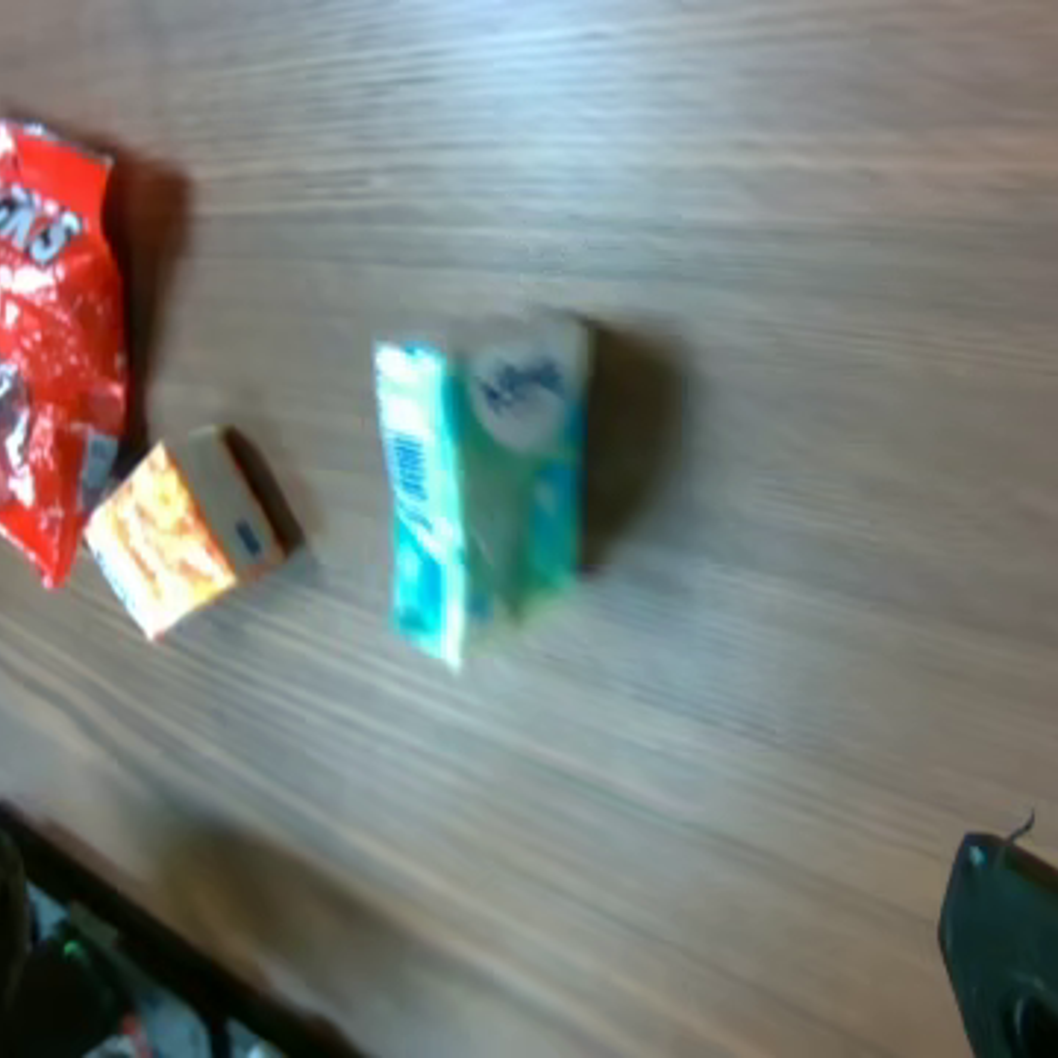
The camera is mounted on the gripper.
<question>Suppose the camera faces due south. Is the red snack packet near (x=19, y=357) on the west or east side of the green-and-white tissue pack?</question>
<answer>east</answer>
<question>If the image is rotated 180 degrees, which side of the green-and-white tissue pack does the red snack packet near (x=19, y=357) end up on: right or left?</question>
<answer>right</answer>
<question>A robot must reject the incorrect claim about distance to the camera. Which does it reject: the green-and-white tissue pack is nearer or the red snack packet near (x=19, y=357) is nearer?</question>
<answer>the red snack packet is nearer</answer>
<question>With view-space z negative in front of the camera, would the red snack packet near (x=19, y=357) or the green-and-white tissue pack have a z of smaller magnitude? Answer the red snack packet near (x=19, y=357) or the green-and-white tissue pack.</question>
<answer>the green-and-white tissue pack</answer>
